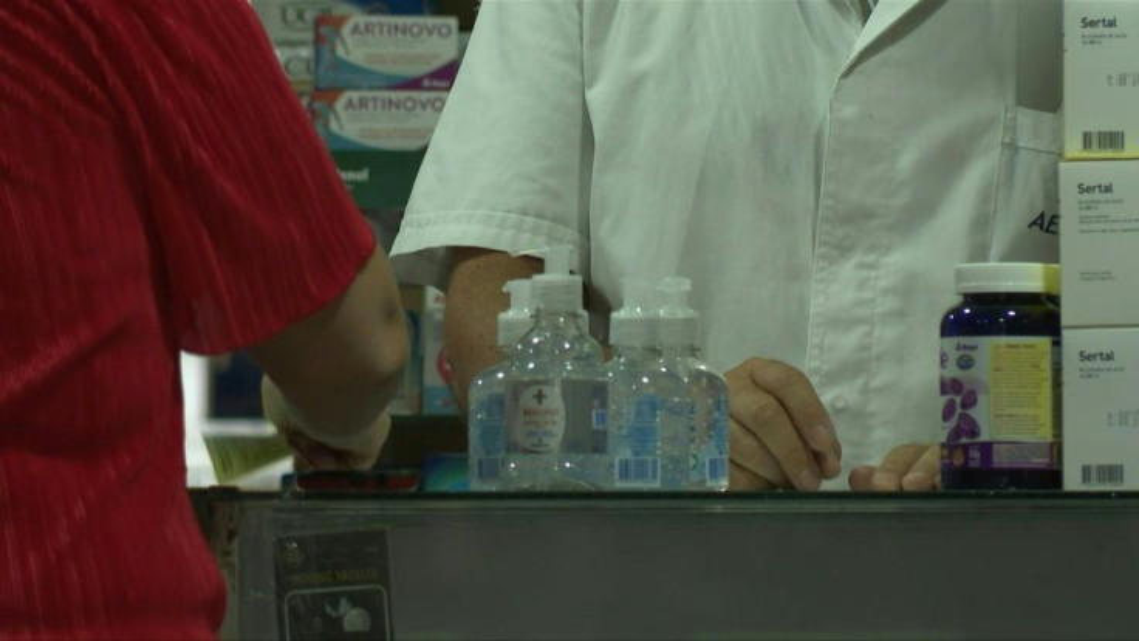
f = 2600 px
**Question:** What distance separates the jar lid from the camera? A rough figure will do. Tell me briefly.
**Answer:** Roughly 1.6 m from the viewpoint.

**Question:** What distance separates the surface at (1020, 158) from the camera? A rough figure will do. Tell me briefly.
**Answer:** Roughly 2.1 m from the viewpoint.

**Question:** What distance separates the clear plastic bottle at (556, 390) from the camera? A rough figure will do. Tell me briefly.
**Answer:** Roughly 1.6 m from the viewpoint.

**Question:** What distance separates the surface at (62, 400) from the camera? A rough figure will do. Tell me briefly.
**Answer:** Roughly 1.3 m from the viewpoint.

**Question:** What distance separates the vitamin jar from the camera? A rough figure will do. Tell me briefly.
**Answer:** Roughly 1.6 m from the viewpoint.

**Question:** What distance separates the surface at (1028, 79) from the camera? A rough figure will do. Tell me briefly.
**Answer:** Roughly 2.1 m from the viewpoint.

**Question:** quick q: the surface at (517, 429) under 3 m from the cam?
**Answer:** yes

